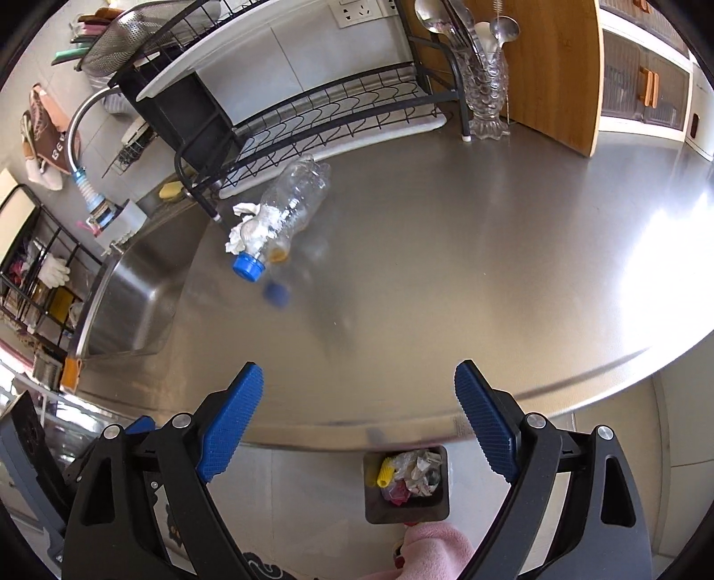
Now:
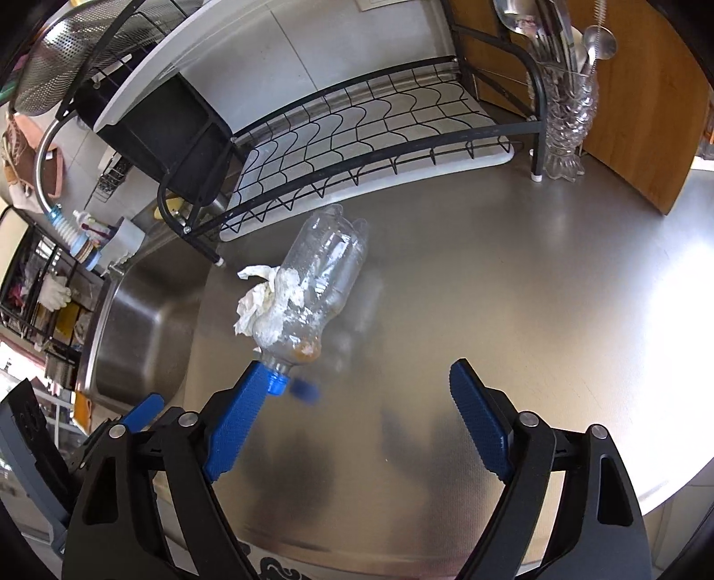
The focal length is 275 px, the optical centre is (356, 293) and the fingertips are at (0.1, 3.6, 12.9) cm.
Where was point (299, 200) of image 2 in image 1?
[284, 161]
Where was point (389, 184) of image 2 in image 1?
[349, 147]
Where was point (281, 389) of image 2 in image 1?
[257, 274]
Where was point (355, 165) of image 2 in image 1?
[322, 129]
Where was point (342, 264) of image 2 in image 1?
[311, 190]
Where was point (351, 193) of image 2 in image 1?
[322, 155]
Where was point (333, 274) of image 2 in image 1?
[302, 196]
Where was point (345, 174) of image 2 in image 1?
[317, 139]
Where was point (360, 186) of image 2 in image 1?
[328, 149]
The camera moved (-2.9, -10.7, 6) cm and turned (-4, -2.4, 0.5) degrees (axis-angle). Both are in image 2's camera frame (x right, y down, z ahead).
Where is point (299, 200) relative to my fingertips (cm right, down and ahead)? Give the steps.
Match in image 1: (284, 161)
Lens distortion: too large to triangulate
Depth ≈ 27.0 cm
Right of the camera ≈ -6.0 cm
Down from the camera ≈ -9.7 cm
From the fingertips = (right, down, depth) - fingertips = (-6.0, -9.7, 27.0) - (0.1, 3.6, 12.9) = (-6.1, -13.3, 14.1) cm
Would closing now pinch that exact spot? no
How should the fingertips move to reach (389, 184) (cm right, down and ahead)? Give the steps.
Match in image 1: (349, 147)
Lens distortion: too large to triangulate
Depth ≈ 25.0 cm
Right of the camera ≈ 3.2 cm
Down from the camera ≈ -10.6 cm
From the fingertips = (right, down, depth) - fingertips = (3.2, -10.6, 25.0) - (0.1, 3.6, 12.9) = (3.1, -14.2, 12.1) cm
Would closing now pinch that exact spot? no
